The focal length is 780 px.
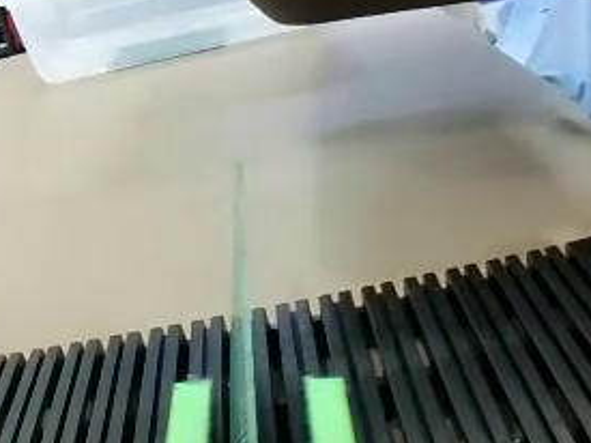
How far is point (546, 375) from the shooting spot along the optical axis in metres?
0.229

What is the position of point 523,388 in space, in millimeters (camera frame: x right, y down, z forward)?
(68, 50, 222)

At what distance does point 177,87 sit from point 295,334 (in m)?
0.415

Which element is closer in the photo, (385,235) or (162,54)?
(385,235)

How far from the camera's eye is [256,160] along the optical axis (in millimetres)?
462

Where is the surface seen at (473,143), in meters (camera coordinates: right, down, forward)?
(0.100, -0.044, 0.425)

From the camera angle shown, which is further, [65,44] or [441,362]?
[65,44]

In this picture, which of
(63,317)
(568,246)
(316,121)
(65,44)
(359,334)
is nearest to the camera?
(359,334)

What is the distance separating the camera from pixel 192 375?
25.1 cm

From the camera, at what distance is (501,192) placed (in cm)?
36.3

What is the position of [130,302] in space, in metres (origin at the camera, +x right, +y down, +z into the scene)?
(-0.073, 0.036, 0.337)

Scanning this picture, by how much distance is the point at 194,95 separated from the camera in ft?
2.029

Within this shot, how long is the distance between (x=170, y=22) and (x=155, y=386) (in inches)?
21.46

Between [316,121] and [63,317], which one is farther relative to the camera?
[316,121]

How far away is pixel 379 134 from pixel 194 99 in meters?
0.196

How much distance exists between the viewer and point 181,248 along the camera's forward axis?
0.374 meters

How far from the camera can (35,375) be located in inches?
10.49

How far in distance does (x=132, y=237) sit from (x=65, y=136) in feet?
0.755

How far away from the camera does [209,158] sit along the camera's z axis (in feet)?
1.581

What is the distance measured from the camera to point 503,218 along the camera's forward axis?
0.341 meters

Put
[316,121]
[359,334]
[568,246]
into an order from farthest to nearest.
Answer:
[316,121]
[568,246]
[359,334]

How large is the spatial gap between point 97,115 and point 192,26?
0.167 metres

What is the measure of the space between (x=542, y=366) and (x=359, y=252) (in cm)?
12.2
